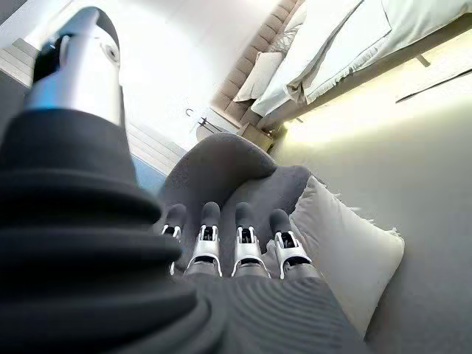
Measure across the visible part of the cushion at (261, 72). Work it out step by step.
Physical size ≈ 64.4 cm
Edges: (247, 100), (272, 52)
Size in the image = √((272 − 247)² + (100 − 52)²) = 54 px
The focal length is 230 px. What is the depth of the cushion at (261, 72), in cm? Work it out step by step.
Depth = focal length × physical size ÷ size in the image = 230 × 64.4 ÷ 54 = 274.3 cm
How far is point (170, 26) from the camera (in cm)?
260.3
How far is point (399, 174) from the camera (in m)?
0.96
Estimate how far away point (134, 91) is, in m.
2.39
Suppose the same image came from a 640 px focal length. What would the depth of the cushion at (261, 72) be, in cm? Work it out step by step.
Depth = focal length × physical size ÷ size in the image = 640 × 64.4 ÷ 54 = 763.3 cm
